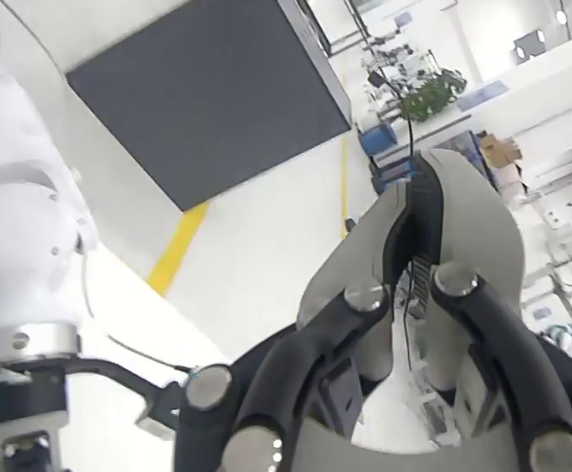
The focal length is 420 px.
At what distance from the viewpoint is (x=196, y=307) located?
2096 millimetres

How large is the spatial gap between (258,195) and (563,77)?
361.1cm

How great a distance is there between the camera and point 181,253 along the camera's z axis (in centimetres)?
215.3

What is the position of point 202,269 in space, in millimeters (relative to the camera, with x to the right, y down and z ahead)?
(-401, 151, 2249)

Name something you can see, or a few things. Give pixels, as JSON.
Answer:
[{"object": "thin black zip tie", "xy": [408, 148]}]

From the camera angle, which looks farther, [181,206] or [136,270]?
[181,206]

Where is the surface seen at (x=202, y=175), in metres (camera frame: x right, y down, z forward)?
(-0.386, -0.297, 2.078)

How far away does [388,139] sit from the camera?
18.862 ft

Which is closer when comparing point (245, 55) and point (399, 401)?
point (245, 55)

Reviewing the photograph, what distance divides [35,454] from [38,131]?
0.245 m

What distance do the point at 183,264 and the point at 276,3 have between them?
4.115ft

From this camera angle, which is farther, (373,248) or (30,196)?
(30,196)

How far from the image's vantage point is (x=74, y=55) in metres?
1.915

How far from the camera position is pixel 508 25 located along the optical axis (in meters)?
5.766

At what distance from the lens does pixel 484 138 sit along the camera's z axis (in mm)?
4645

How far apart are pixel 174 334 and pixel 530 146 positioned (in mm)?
4906

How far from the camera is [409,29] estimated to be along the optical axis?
20.217 feet

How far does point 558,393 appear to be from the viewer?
0.063 m
